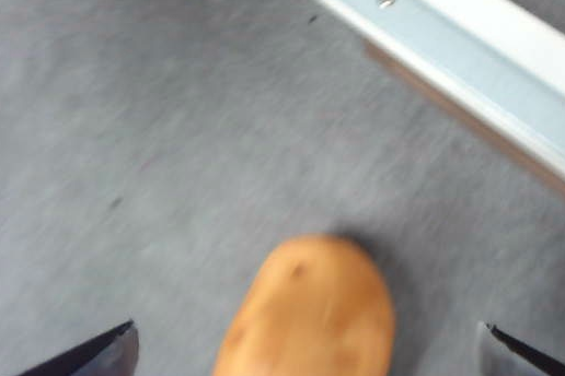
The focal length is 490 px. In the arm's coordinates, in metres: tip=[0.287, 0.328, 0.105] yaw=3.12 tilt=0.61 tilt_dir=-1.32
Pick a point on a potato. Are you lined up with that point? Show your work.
Potato: at (304, 352)
Spot straight below the gripper: (334, 337)
Error right in the image: about -0.010 m
Error up in the image: about -0.005 m
Image right, in the arm's axes = (cos(yaw), sin(yaw)) = (cos(3.12), sin(3.12)) = (-1.000, 0.022)
Image up, in the arm's axes = (-sin(yaw), cos(yaw)) = (-0.022, -1.000)
Move = error right * image right + error up * image up = -0.010 * (-1.000, 0.022) + (-0.005) * (-0.022, -1.000) = (0.010, 0.005) m
Target = tip + move = (0.287, 0.328) + (0.010, 0.005) = (0.297, 0.333) m
Distance to move = sqrt(0.010^2 + 0.005^2) = 0.011 m
Lined up (within 0.02 m)? 0.011 < 0.02, so yes
